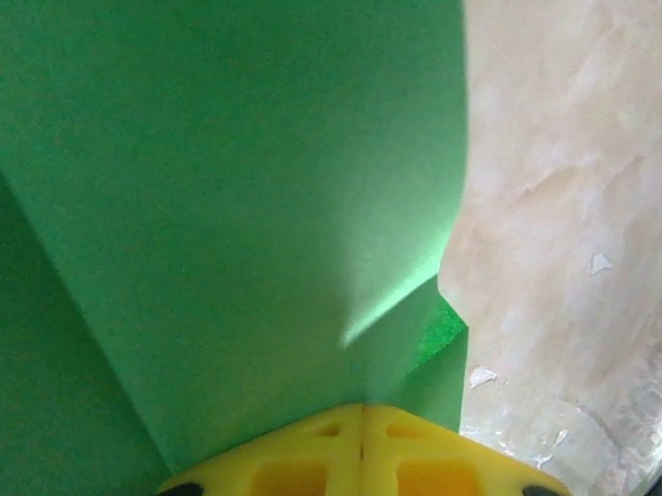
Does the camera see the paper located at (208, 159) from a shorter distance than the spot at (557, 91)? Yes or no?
yes

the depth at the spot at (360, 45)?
6.4 centimetres

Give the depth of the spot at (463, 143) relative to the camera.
8.4 centimetres

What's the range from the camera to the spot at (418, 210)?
8.2 centimetres

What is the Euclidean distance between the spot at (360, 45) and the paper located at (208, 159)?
2.4 centimetres

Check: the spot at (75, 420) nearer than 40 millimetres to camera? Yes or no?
no

